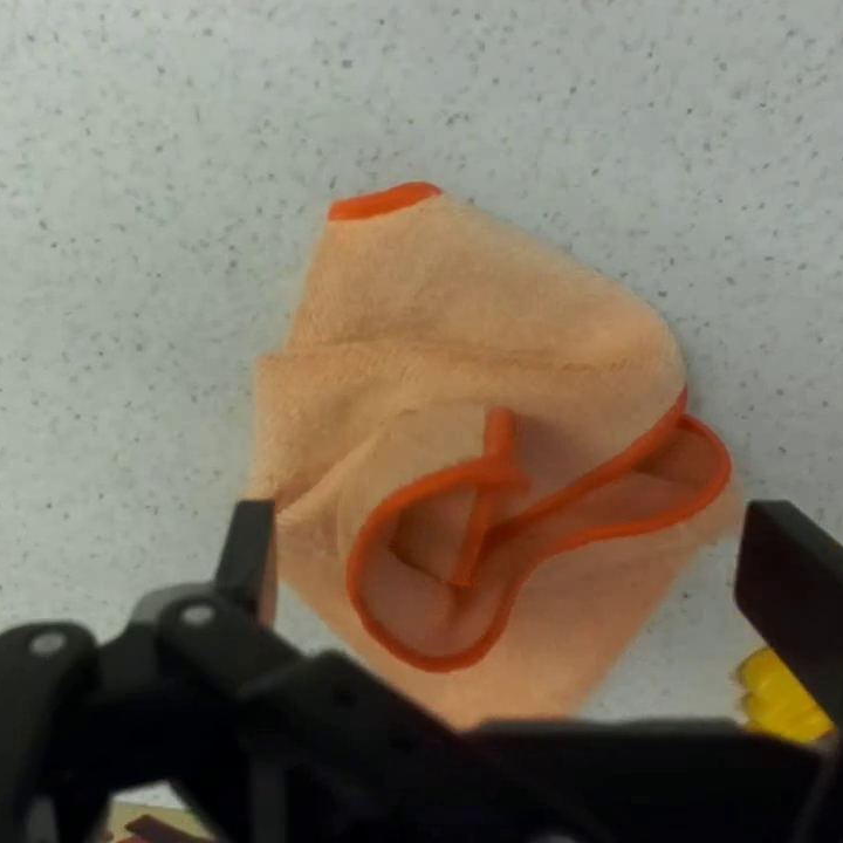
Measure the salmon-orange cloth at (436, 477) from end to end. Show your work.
True span ≈ 13.9 cm
Opposite edges: (319, 614), (607, 279)
Apparent span = √((607 − 319)² + (614 − 279)²) = 442 px
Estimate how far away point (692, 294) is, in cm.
25.4
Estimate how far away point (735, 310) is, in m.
0.257
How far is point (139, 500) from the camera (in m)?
0.283
